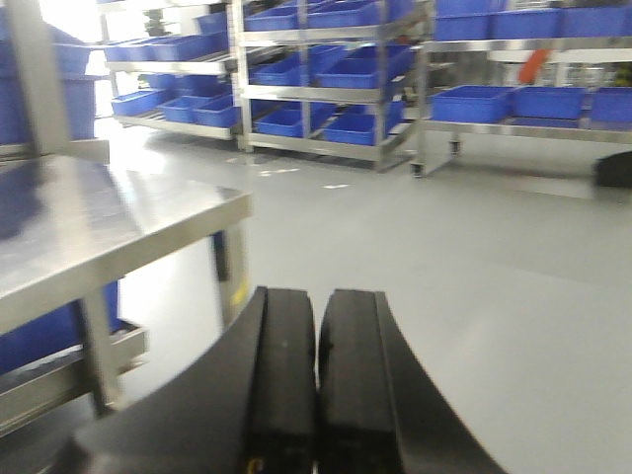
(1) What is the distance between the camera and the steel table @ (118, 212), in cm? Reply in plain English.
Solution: The range from the camera to the steel table @ (118, 212) is 65.1 centimetres.
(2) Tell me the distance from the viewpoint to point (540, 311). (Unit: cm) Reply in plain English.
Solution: From the lens, point (540, 311) is about 166.7 centimetres away.
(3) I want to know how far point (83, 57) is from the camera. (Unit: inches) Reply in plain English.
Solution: Point (83, 57) appears at a camera distance of 45.1 inches.
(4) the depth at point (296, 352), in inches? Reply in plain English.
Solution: Measured from the camera, point (296, 352) is 3.7 inches away.
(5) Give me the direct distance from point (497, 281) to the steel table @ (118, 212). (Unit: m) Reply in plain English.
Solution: The distance separating point (497, 281) and the steel table @ (118, 212) is roughly 1.565 metres.
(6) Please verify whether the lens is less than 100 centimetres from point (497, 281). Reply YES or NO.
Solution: NO.
